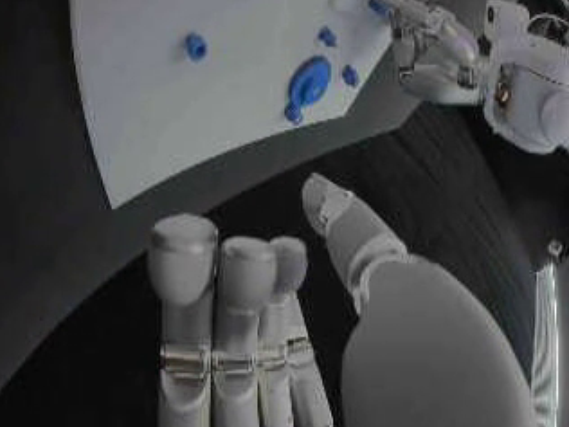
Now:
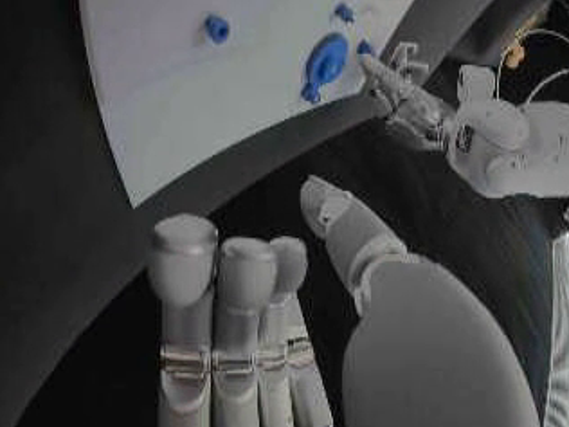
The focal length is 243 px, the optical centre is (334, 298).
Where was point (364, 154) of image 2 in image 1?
[352, 176]
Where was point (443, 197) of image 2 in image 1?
[428, 224]
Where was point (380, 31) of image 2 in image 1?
[365, 57]
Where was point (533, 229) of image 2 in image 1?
[517, 263]
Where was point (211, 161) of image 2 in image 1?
[192, 170]
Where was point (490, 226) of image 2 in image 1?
[474, 255]
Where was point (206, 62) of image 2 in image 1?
[187, 76]
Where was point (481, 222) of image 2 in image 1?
[465, 251]
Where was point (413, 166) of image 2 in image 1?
[399, 192]
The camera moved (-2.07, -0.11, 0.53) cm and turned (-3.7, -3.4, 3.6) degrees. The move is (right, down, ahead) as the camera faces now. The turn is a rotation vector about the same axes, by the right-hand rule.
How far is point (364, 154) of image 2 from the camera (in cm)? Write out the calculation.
In image 1: (352, 176)
Lens distortion: too large to triangulate
Depth by eye ≈ 90.7 cm
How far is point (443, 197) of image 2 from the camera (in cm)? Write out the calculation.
In image 1: (428, 224)
Lens distortion: too large to triangulate
Depth by eye ≈ 108.6 cm
